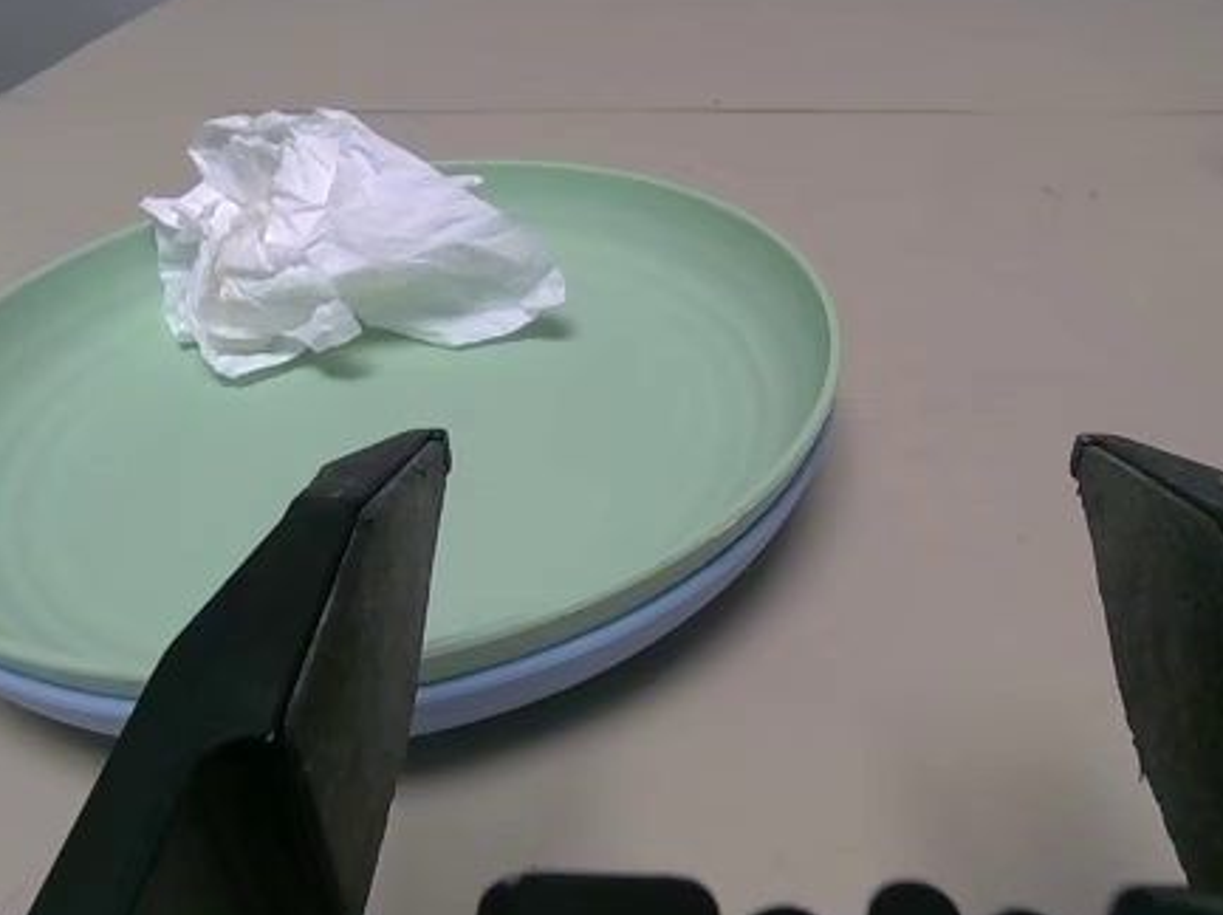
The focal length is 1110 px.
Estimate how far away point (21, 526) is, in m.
0.20
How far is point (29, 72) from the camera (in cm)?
146.9
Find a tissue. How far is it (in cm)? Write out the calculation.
Location: (331, 238)
Opposite edges: (333, 112), (366, 329)
Size in pixels = √((366 - 333)² + (329 - 112)²) = 219 px
Real size ≈ 5.3 cm
Depth = focal length · real size / size in pixels = 1110 · 5.3 / 219 = 26.9 cm
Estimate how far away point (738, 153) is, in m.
0.40
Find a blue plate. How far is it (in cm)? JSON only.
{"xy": [461, 687], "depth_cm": 15.8}
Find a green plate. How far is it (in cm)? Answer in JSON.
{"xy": [603, 396], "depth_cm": 23.9}
